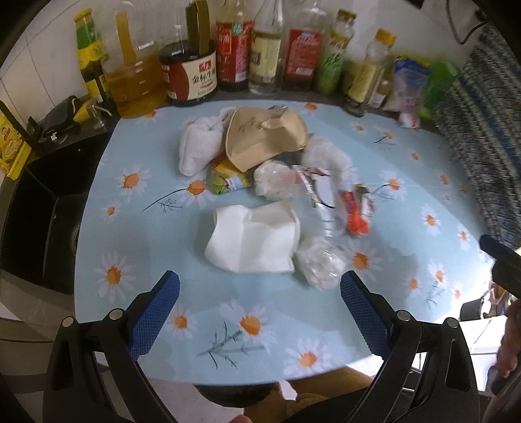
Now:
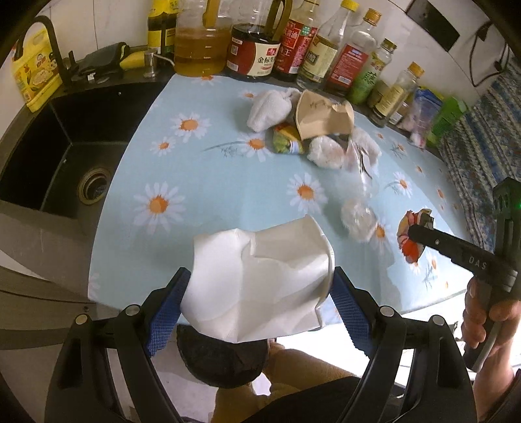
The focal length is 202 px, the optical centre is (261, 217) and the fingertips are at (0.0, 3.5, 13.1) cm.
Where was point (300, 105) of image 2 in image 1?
[229, 131]
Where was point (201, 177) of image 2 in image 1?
[143, 242]
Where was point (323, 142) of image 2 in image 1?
[267, 170]
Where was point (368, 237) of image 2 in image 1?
[335, 284]
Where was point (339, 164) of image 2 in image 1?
[293, 193]
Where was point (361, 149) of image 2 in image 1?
[314, 171]
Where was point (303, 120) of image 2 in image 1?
[234, 151]
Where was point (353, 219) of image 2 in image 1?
[309, 268]
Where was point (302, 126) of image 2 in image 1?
[236, 157]
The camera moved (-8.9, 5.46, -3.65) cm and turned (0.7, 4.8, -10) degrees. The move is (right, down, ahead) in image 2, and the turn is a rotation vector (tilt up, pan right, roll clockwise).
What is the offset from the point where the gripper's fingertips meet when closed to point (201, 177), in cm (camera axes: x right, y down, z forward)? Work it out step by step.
Same point in image 1: (143, 242)
Lens distortion: too large to triangulate
Estimated depth ≈ 23.7 cm
Right of the camera ≈ -7.4 cm
Down from the camera ≈ -4.9 cm
Offset = (right, down, depth) - fingertips = (-7.4, -4.9, 23.7) - (0.0, 3.5, 13.1) = (-7.4, -8.4, 10.6) cm
Would the fingertips close on that exact spot? no
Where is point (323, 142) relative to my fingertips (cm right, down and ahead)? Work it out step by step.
Same point in image 1: (267, 170)
Lens distortion: too large to triangulate
Estimated depth ≈ 25.5 cm
Right of the camera ≈ 8.6 cm
Down from the camera ≈ -10.4 cm
Offset = (right, down, depth) - fingertips = (8.6, -10.4, 25.5) - (0.0, 3.5, 13.1) = (8.6, -13.9, 12.4) cm
Would the fingertips close on that exact spot? no
